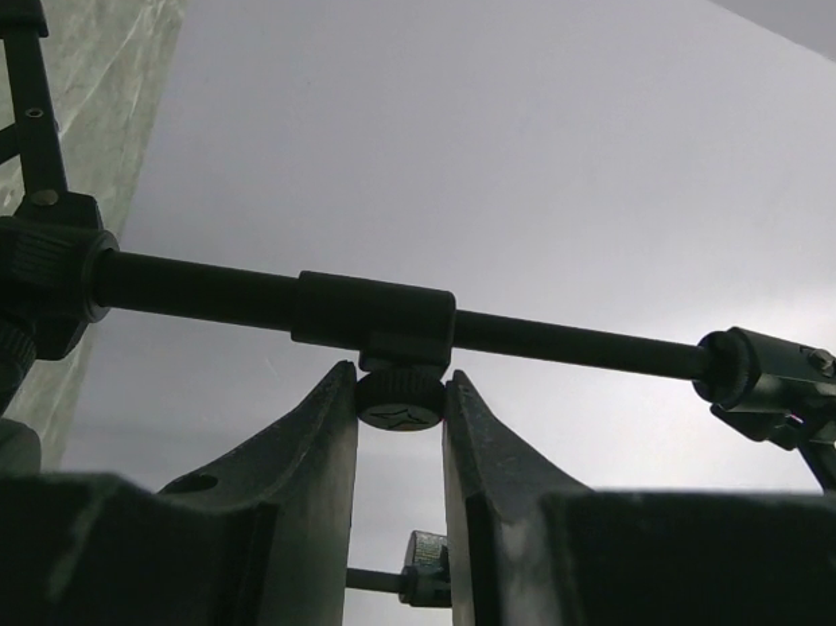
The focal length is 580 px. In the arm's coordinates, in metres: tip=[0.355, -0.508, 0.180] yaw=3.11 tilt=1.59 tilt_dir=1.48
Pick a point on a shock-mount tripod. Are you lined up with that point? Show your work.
Shock-mount tripod: at (7, 544)
Where the gripper would land, going straight down: (393, 372)
Offset right in the image ≈ 0.087 m, after correcting for the viewing angle (in raw pixels, the point is left of the landing spot)
Offset up in the image ≈ 0.065 m, after correcting for the viewing angle (in raw pixels, the point is below the landing spot)
Image right, in the arm's axes = (cos(yaw), sin(yaw)) = (cos(3.11), sin(3.11)) = (-1.000, 0.032)
Image up, in the arm's axes = (-sin(yaw), cos(yaw)) = (-0.032, -1.000)
Move = offset right × image right + offset up × image up = 0.087 × (-1.000, 0.032) + 0.065 × (-0.032, -1.000) = (-0.089, -0.062) m
Goal = tip + move = (0.355, -0.508) + (-0.089, -0.062) = (0.266, -0.570) m
Length of the move = √((-0.089)² + (-0.062)²) = 0.108 m
Lined up (within 0.02 m)? 0.108 ≥ 0.02, so no
